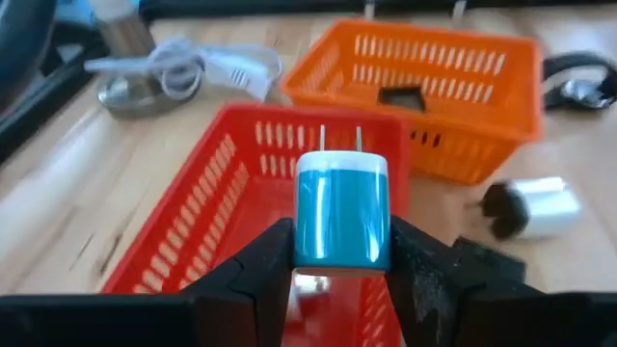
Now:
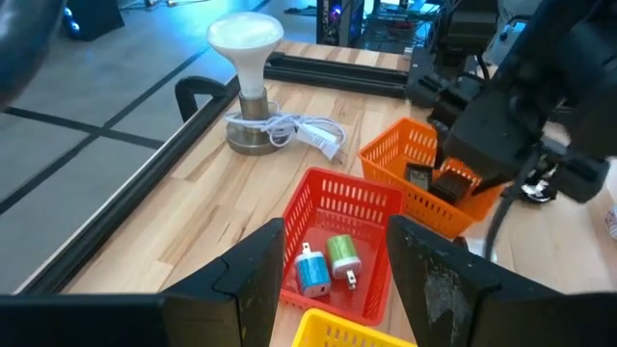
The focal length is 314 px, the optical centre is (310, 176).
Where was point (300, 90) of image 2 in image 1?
[217, 24]
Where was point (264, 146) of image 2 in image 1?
[157, 100]
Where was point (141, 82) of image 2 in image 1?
hidden
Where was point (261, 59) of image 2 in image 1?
out of view
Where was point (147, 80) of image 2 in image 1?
hidden
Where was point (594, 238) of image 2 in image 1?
out of view
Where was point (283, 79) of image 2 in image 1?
[194, 15]
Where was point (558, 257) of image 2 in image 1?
out of view
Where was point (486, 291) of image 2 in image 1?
on the gripper
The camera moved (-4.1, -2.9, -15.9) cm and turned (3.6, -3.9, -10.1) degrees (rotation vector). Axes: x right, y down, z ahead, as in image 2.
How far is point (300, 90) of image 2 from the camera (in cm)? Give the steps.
In image 1: (217, 24)
Lens distortion: small
Without the rotation = (217, 24) rotated by (-3.6, 3.9, 10.1) degrees = (267, 38)
Disparity in y = 38 - 90 = -52 px
Pixels from centre = 38 - 176 = -138 px
Depth = (focal length × move down - pixels from centre × move ahead) / disparity = (314 × (-2.9) - (-138) × (-15.9)) / (-52) = (-910.6 - 2194.2) / (-52) = -3104.8 / (-52) = 59.7 cm
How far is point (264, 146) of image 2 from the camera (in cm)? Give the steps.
In image 1: (157, 100)
Lens distortion: small
Without the rotation = (157, 100) rotated by (-3.6, 3.9, 10.1) degrees = (198, 100)
Disparity in x = 198 - 264 = -66 px
Pixels from centre = 198 - 310 = -112 px
Depth = (focal length × move right - pixels from centre × move ahead) / disparity = (314 × (-4.1) - (-112) × (-15.9)) / (-66) = (-1287.4 - 1780.8) / (-66) = -3068.2 / (-66) = 46.5 cm
